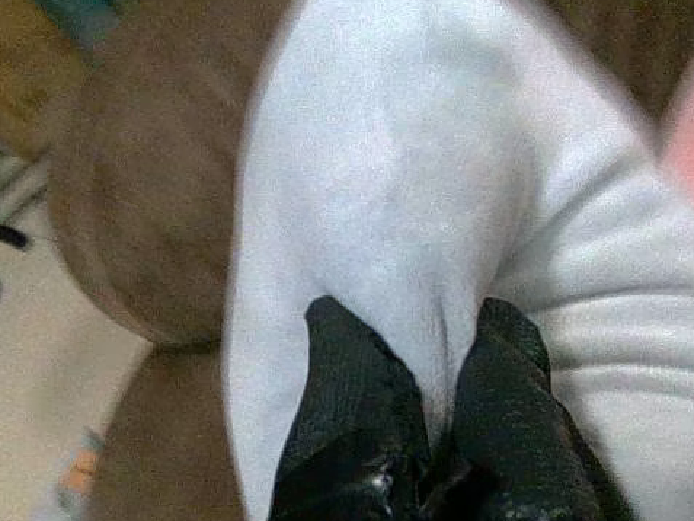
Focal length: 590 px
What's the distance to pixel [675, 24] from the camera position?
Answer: Approximately 0.360 m.
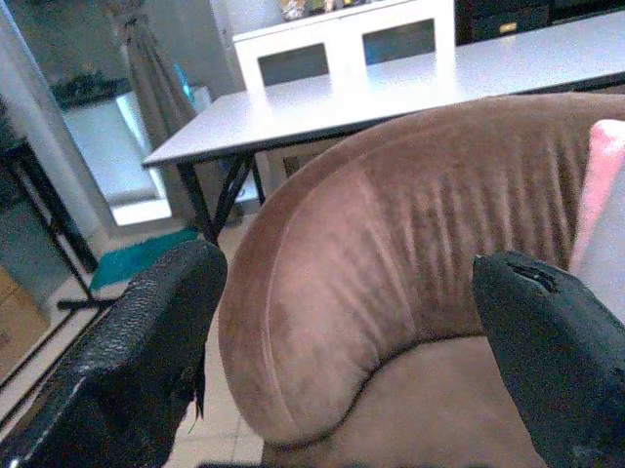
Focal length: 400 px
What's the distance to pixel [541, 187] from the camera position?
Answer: Approximately 0.612 m.
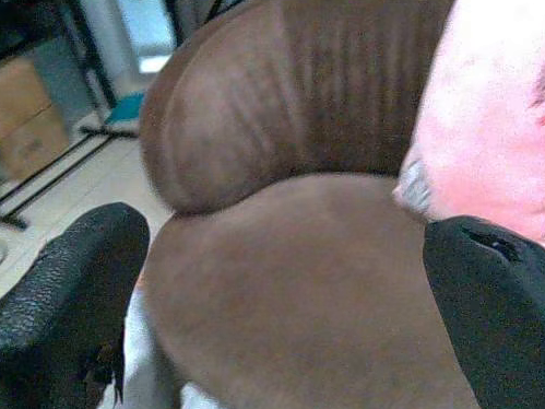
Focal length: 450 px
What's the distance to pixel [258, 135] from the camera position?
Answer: Approximately 0.853 m.
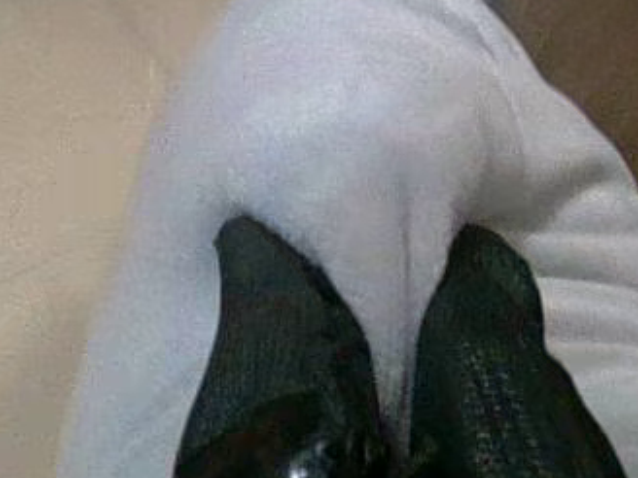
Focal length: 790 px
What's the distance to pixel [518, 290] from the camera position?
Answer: Approximately 0.072 m.
